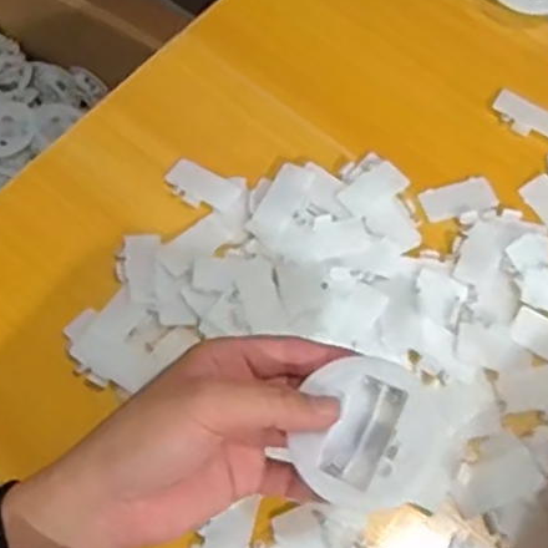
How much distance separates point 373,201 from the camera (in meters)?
0.51

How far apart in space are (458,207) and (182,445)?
10.35 inches

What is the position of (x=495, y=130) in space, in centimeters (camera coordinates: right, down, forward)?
(15.0, -10.0, 55.1)

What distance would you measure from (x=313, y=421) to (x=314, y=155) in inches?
8.96

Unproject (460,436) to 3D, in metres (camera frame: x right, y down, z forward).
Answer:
(0.101, 0.087, 0.459)

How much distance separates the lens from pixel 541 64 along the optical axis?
0.57m

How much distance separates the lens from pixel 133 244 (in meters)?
0.49

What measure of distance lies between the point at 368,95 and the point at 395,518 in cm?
27.6

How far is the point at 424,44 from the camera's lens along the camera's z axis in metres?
0.57

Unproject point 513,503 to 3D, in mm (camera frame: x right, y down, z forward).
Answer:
(125, 119, 449)

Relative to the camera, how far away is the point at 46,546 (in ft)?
1.14

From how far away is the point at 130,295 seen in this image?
48.0cm

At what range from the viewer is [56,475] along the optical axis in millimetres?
350

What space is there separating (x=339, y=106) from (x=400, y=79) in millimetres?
51

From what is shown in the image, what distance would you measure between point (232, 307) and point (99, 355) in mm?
82

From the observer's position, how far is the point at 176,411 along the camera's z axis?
0.35 metres

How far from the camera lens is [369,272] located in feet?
1.61
